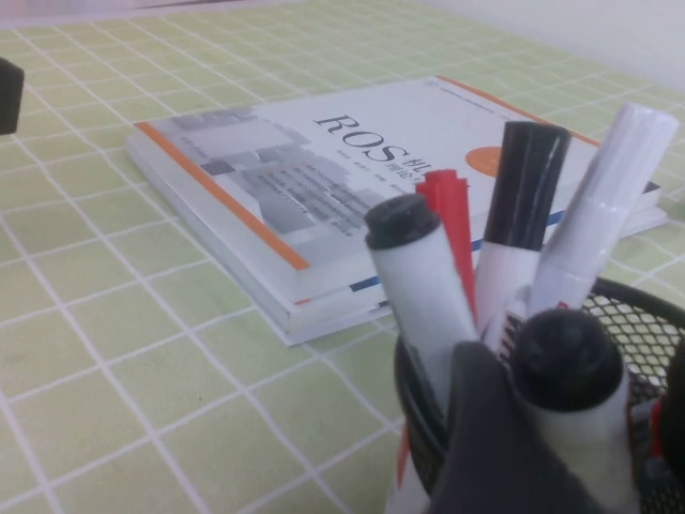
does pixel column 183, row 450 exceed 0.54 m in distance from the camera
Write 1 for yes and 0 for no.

0

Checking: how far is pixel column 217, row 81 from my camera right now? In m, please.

0.592 m

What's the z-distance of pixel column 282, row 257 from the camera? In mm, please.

300 mm

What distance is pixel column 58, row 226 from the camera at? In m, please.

0.367 m

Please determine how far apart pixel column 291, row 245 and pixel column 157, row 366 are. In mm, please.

82 mm

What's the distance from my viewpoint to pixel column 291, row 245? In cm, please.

30.9 cm

